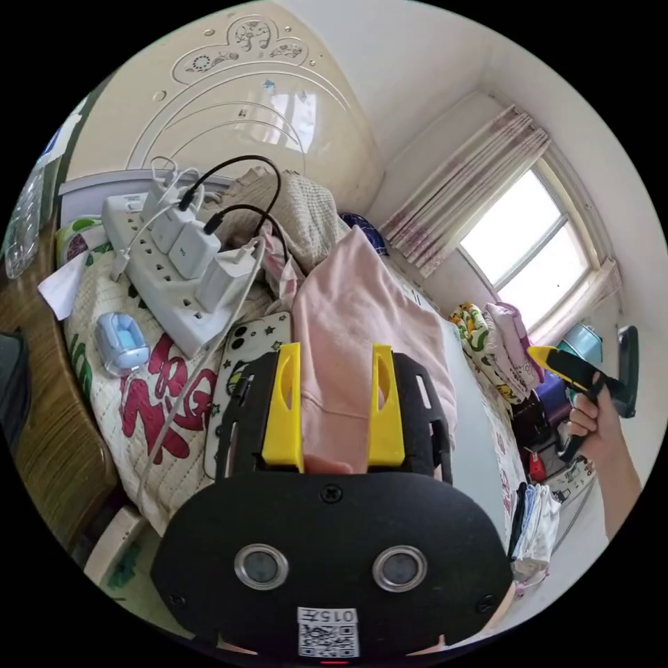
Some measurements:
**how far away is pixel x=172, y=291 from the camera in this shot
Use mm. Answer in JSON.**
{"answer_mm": 217}

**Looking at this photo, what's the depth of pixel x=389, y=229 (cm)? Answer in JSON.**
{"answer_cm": 230.5}

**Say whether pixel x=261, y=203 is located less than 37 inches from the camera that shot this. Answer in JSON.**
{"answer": true}

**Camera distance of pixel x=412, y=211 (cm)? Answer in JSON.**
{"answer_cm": 207.7}

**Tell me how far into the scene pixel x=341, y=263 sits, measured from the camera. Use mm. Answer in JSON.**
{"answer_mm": 429}

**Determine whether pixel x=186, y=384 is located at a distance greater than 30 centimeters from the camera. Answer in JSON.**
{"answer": false}

